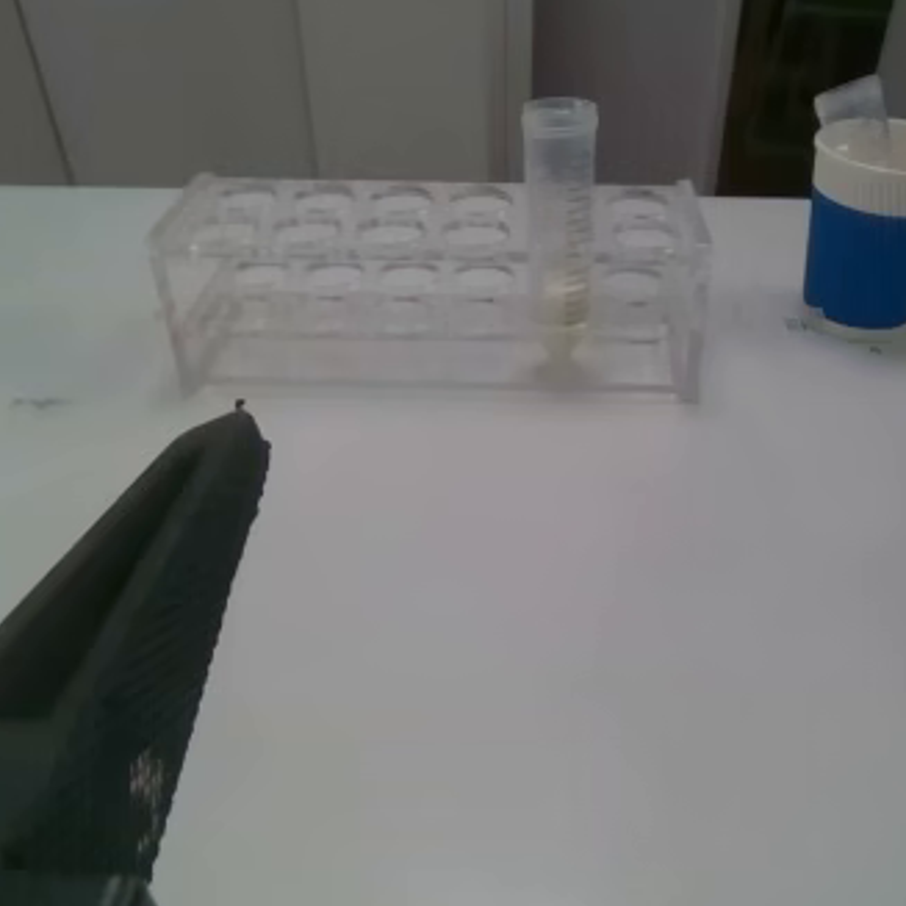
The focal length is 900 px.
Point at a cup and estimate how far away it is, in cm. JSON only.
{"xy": [890, 178], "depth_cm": 39.8}
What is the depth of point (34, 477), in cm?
36.8
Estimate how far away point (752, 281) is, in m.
0.51
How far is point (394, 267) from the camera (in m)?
0.40
